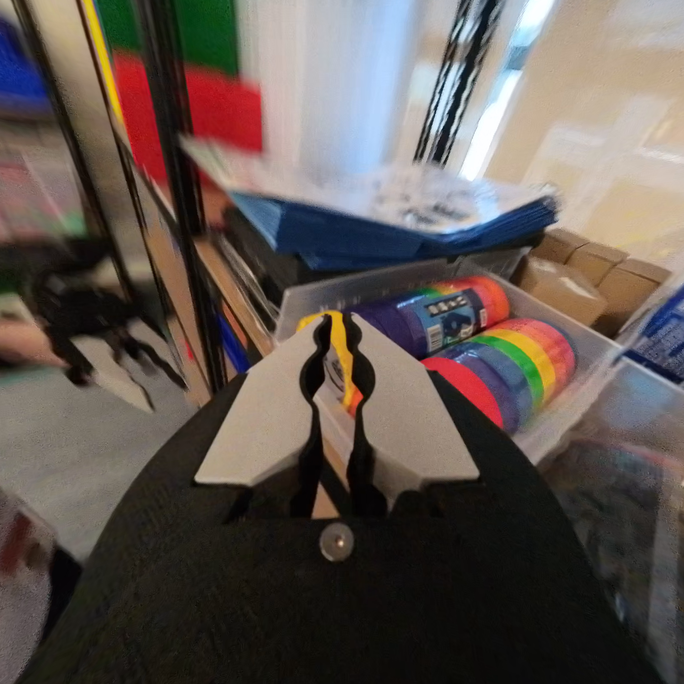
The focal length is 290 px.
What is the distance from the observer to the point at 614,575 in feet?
0.508

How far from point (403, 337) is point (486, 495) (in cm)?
21.4

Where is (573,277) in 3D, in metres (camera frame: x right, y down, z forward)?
(0.317, -0.088, 0.393)

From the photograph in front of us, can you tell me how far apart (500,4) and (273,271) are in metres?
0.699

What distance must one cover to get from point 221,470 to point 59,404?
1.979 metres

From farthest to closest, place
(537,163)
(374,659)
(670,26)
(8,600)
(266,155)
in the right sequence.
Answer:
(266,155)
(537,163)
(670,26)
(8,600)
(374,659)

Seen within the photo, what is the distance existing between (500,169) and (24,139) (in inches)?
83.42

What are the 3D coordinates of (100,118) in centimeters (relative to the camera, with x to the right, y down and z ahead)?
(-124.5, -115.5, 148.0)

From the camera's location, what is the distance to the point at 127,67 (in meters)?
0.539

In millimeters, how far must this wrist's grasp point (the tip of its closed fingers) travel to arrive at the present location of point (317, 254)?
159

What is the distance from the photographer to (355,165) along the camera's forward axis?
2.375 ft

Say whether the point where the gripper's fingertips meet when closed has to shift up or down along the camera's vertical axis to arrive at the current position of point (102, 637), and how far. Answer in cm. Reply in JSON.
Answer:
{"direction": "down", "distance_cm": 5.5}

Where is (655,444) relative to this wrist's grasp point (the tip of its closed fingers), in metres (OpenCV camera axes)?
(0.304, 0.112, 0.123)

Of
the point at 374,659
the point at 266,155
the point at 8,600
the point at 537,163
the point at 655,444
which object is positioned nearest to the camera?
the point at 374,659

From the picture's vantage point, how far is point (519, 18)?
53.5cm

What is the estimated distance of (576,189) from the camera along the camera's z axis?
1.755 ft

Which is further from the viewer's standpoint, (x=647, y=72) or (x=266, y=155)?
(x=266, y=155)

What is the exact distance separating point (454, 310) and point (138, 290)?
2.531 m

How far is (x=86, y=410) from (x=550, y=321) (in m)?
1.930

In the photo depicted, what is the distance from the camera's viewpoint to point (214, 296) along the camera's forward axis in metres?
0.481

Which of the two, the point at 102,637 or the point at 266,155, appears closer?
the point at 102,637

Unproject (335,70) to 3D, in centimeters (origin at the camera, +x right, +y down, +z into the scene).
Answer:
(-1.4, -54.2, 57.3)

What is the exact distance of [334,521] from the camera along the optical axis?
0.174ft

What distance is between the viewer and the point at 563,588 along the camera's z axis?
0.048m

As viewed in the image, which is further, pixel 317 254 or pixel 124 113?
pixel 124 113

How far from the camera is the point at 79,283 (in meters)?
0.313

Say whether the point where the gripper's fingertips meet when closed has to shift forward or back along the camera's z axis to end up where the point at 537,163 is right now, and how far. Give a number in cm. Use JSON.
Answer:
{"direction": "forward", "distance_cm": 42.0}
